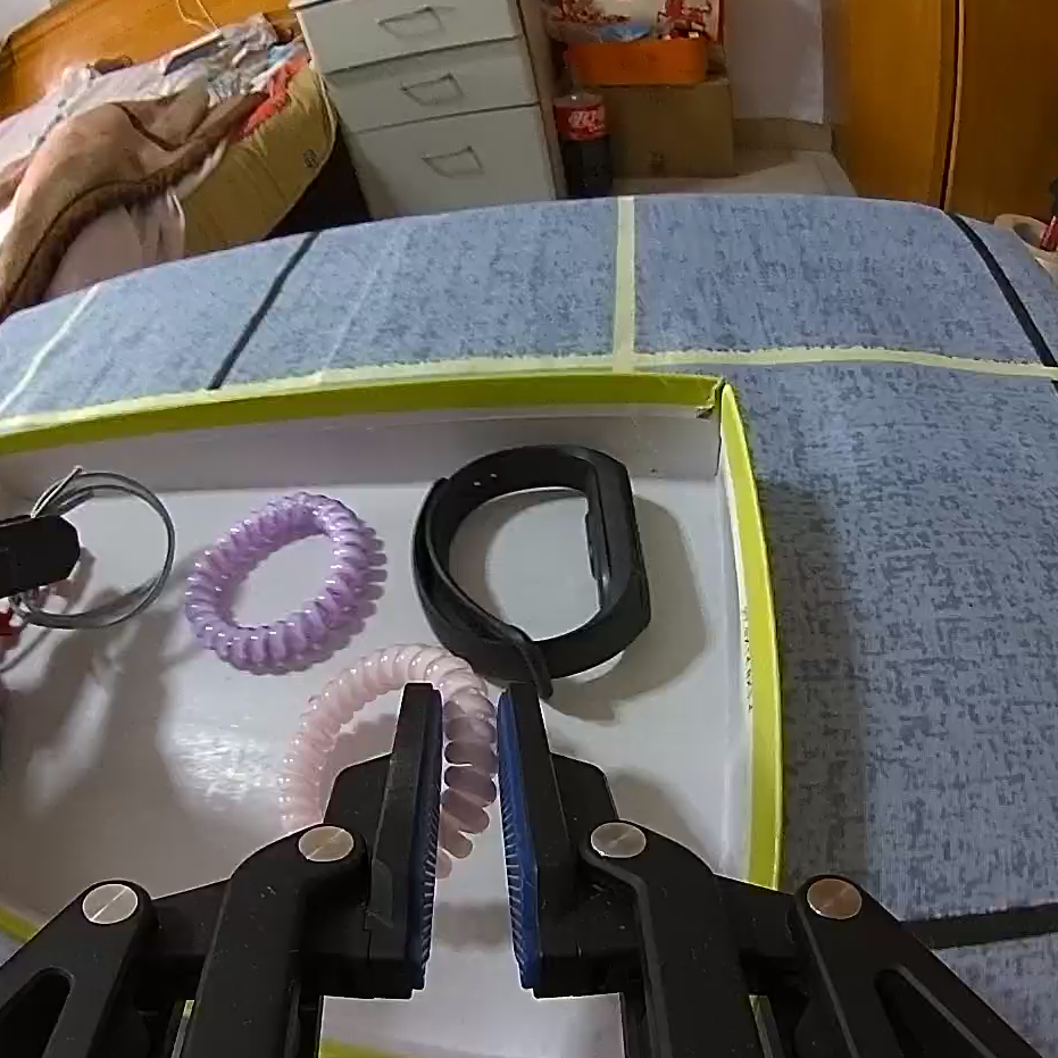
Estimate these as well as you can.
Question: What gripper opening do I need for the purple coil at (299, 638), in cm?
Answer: About 5.4 cm.

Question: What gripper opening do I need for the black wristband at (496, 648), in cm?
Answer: About 5.0 cm.

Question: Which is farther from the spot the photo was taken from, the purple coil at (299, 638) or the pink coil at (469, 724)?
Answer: The purple coil, I'd say.

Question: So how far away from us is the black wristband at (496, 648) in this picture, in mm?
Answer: It's roughly 142 mm from the lens.

